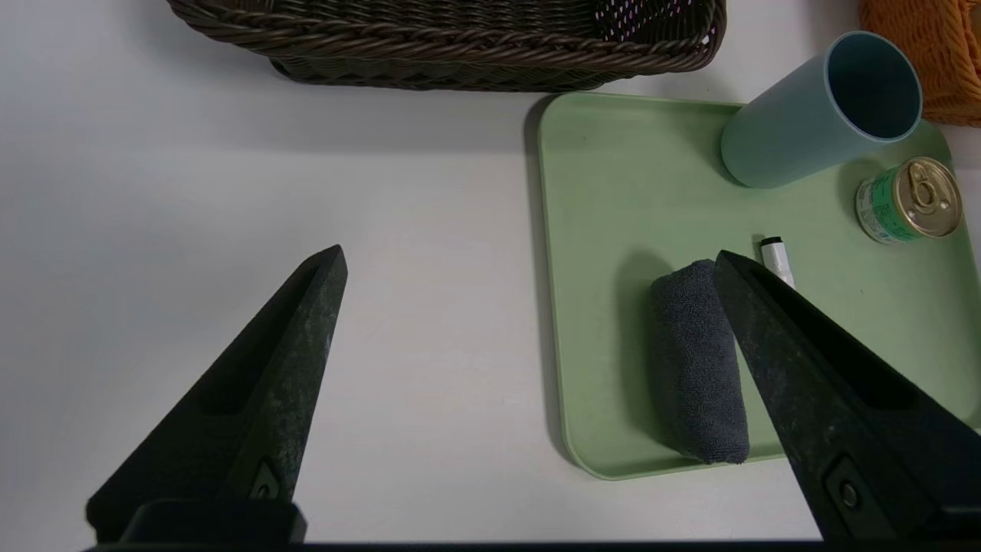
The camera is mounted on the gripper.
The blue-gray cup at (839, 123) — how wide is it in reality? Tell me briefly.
Something like 68mm.
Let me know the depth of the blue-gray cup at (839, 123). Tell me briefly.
Around 290mm.
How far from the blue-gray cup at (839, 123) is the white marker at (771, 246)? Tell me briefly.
About 105mm.
